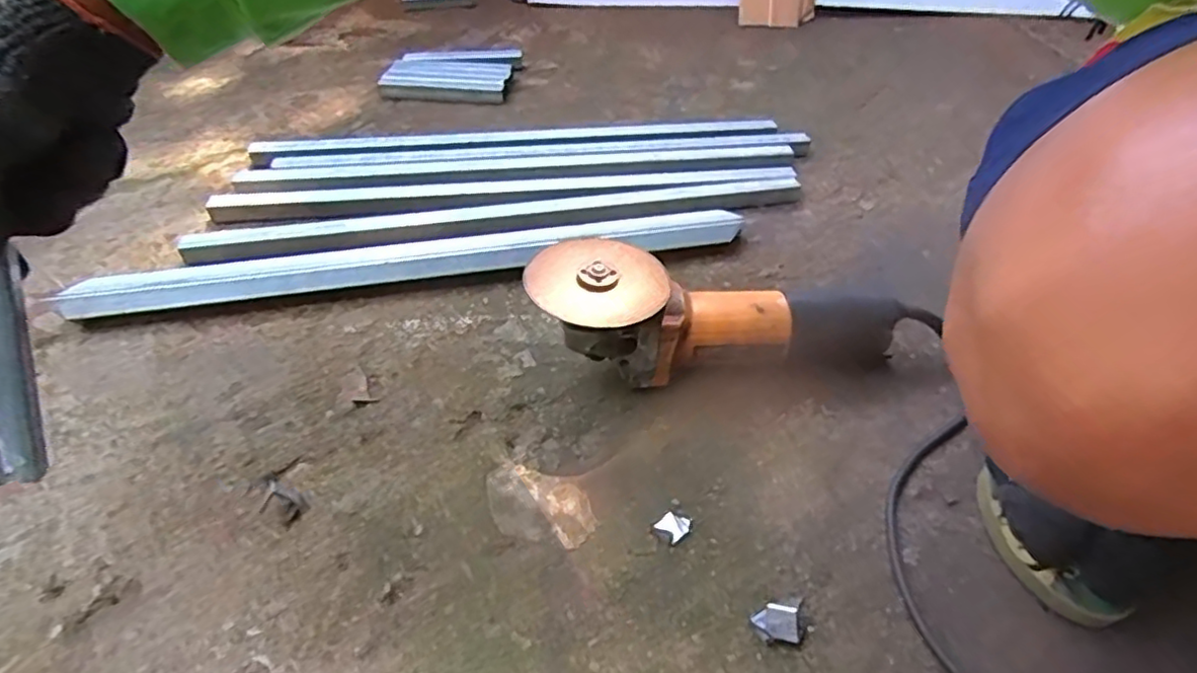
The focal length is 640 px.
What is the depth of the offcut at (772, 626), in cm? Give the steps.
Edges: (750, 623), (799, 623)
Actual size ≈ 2.8 cm
Size in the image = 799 - 750 = 49 px
Distance from the camera = focal length * actual size / size in the image = 640 * 2.8 / 49 = 36.6 cm
